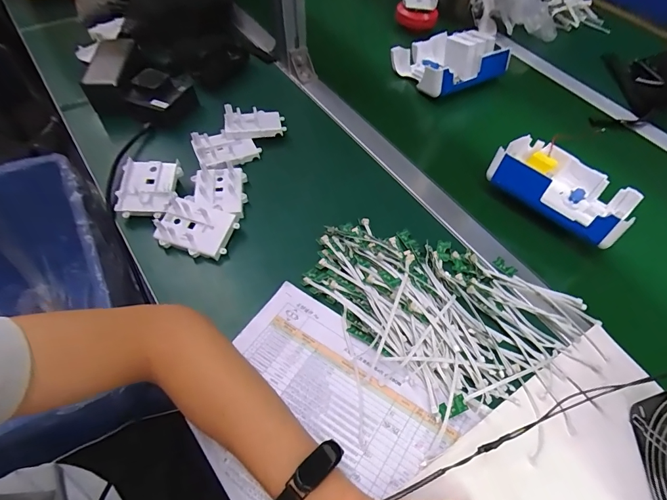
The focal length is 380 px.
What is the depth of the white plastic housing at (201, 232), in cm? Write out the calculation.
Opposite edges: (154, 219), (227, 243)
True size ≈ 9.4 cm
Size in pixels = √((227 − 154)² + (243 − 219)²) = 77 px
Distance = focal length × true size ÷ size in pixels = 380 × 9.4 ÷ 77 = 46.4 cm
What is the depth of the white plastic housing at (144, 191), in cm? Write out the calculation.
Opposite edges: (115, 193), (176, 193)
True size ≈ 7.9 cm
Size in pixels = 176 − 115 = 61 px
Distance = focal length × true size ÷ size in pixels = 380 × 7.9 ÷ 61 = 49.2 cm
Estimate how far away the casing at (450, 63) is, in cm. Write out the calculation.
Opposite edges: (401, 76), (498, 46)
True size ≈ 19.1 cm
Size in pixels = √((498 − 401)² + (76 − 46)²) = 102 px
Distance = focal length × true size ÷ size in pixels = 380 × 19.1 ÷ 102 = 71.2 cm
